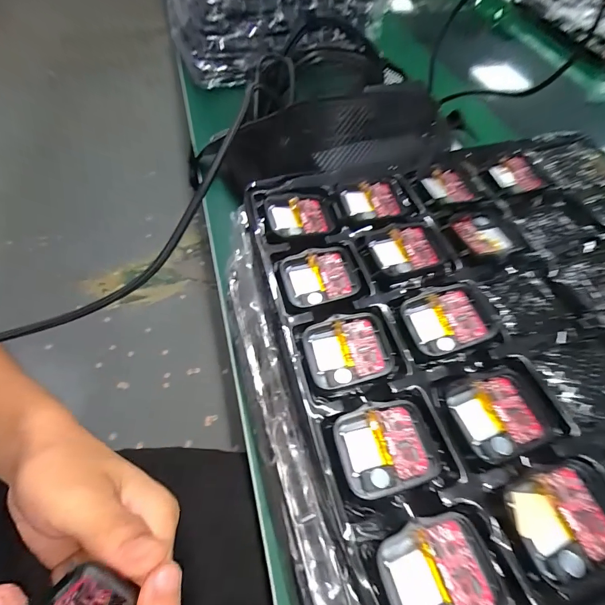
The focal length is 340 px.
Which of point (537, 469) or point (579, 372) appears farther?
point (579, 372)

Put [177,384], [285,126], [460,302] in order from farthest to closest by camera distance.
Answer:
1. [177,384]
2. [285,126]
3. [460,302]

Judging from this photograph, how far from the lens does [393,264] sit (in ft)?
0.674

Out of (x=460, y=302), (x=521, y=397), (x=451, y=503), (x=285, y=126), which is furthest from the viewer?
(x=285, y=126)

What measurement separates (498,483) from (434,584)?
4.6 cm

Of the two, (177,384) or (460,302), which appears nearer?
(460,302)

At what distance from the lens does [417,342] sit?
0.180 metres

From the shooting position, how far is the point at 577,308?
7.58 inches

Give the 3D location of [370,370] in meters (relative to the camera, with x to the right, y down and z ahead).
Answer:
(0.036, 0.035, 0.174)

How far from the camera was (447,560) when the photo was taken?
130 mm

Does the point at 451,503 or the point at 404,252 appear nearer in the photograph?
the point at 451,503

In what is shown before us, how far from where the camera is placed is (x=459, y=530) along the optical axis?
135 mm

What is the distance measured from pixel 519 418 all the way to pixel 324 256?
0.440ft

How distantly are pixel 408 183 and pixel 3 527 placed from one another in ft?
1.408

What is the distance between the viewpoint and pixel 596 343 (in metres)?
0.178

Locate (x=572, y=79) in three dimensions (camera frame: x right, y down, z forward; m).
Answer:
(0.519, -0.426, 0.632)

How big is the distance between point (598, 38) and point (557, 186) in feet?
2.079

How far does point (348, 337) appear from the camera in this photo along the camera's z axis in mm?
184

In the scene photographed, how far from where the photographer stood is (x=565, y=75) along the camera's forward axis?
0.642m

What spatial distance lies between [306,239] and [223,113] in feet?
1.413

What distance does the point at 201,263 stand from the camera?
1.231m

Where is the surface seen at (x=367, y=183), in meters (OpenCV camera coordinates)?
(0.046, -0.083, 0.239)

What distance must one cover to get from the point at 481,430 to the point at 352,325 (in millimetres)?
80
